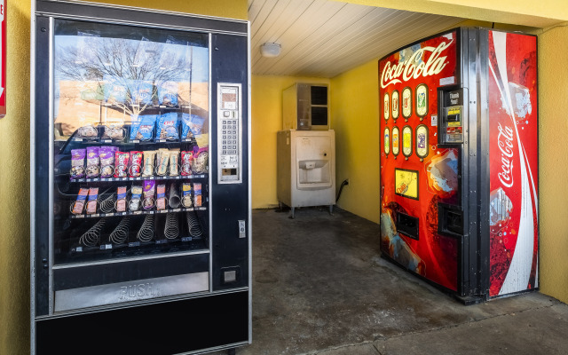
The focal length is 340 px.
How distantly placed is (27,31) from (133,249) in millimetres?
1294

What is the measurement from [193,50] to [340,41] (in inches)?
107

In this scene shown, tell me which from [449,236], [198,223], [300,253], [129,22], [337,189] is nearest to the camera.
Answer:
[129,22]

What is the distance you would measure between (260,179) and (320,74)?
2.21 m

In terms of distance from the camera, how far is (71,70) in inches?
68.2

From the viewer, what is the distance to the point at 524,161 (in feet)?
8.75

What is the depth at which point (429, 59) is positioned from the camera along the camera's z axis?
2.75 meters

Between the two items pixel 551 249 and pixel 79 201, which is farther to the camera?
pixel 551 249

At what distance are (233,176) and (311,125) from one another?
3.95 m

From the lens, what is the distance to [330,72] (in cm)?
592

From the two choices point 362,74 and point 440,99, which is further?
point 362,74

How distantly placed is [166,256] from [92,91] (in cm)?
96

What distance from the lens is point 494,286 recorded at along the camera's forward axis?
104 inches

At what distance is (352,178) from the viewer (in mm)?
5762

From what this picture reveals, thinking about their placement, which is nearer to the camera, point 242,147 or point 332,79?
point 242,147

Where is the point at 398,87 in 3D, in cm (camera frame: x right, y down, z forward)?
(106, -84, 315)

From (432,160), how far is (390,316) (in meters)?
1.27

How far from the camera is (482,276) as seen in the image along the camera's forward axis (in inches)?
102

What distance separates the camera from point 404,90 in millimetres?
3061

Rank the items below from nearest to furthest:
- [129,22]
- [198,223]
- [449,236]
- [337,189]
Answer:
[129,22] → [198,223] → [449,236] → [337,189]

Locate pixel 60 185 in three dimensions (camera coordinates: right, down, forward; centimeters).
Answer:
(-119, 4, 180)

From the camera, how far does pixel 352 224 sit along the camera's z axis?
5.12m

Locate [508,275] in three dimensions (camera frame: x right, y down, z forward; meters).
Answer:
(1.78, 0.78, 2.67)
